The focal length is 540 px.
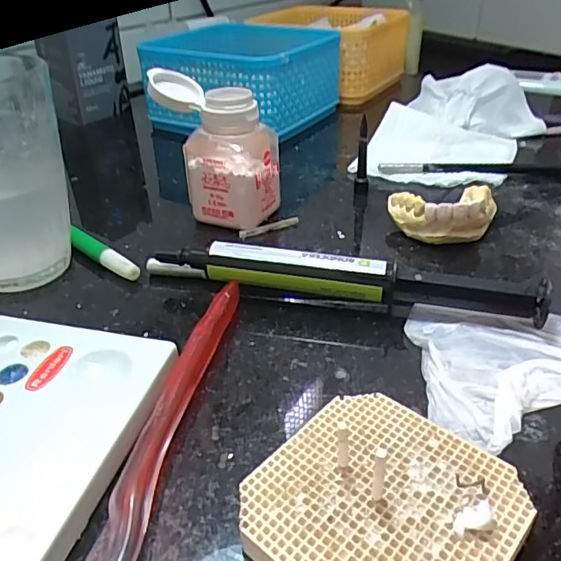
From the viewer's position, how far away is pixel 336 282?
22.8 cm

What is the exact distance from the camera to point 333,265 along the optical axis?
229 mm

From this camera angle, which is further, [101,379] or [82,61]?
[82,61]

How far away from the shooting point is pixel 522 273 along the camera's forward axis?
260 millimetres

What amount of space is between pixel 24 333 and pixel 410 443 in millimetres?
149

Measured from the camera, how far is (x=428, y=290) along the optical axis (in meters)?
0.224

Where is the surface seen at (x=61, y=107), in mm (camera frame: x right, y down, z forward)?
(-188, -148, 466)

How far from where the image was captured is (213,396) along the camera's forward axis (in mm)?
196

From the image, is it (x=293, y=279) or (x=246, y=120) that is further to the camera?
(x=246, y=120)

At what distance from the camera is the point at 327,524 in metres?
0.143

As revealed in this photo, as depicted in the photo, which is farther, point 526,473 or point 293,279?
point 293,279

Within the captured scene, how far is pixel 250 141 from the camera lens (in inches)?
11.08

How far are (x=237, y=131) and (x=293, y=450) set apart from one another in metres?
0.172

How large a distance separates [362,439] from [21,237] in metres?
0.173

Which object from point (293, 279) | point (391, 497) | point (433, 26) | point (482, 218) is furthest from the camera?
point (433, 26)

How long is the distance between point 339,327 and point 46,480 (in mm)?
123

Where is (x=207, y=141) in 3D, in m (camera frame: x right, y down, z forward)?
(-0.037, -0.072, 0.281)

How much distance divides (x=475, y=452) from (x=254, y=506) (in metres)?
0.067

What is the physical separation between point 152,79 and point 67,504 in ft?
0.722

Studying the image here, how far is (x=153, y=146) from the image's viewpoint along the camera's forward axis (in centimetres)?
47.4

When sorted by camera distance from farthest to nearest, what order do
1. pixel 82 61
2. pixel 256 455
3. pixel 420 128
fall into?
1. pixel 82 61
2. pixel 420 128
3. pixel 256 455

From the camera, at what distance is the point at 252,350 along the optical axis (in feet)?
0.712

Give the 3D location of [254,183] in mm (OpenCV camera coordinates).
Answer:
(-13, -51, 285)
